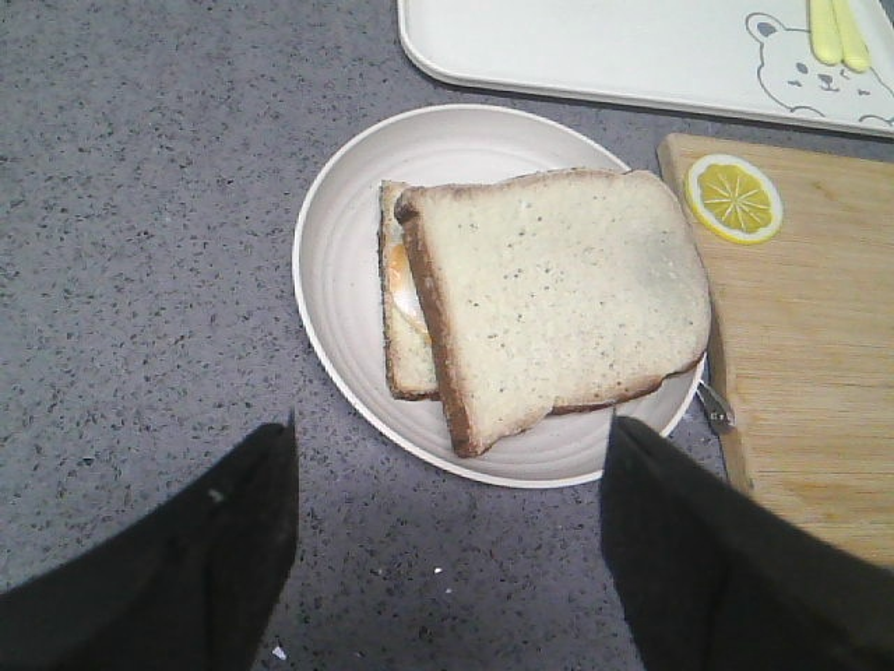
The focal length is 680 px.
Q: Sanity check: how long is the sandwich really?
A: 0.157 m
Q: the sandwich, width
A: 0.106 m
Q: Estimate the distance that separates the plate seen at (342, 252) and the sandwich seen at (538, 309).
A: 0.098 m
